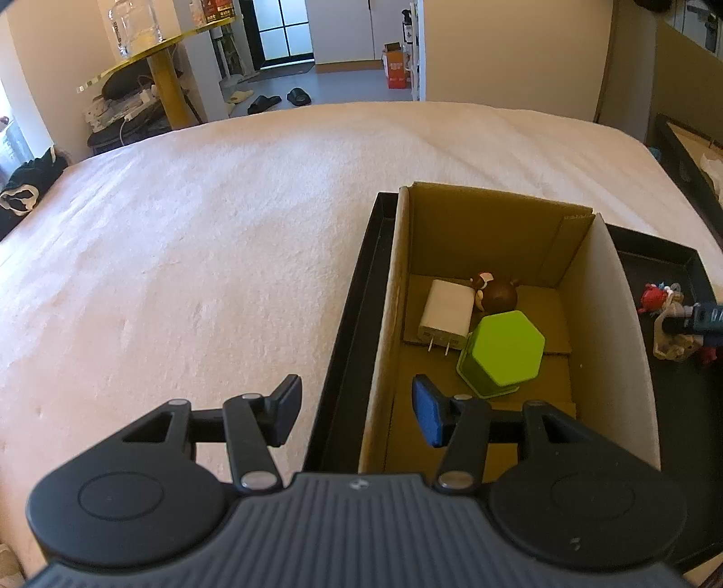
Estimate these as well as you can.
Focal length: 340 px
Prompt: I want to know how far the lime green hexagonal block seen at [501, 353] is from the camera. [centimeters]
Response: Roughly 20 centimeters

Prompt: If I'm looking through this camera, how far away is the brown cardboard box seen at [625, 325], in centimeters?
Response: Roughly 16 centimeters

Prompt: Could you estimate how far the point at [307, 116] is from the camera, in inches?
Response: Roughly 24 inches

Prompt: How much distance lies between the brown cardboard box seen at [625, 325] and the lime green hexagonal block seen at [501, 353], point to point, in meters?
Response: Roughly 0.09 meters

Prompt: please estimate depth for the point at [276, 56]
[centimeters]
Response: Roughly 262 centimeters

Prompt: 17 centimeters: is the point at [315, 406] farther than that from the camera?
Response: Yes

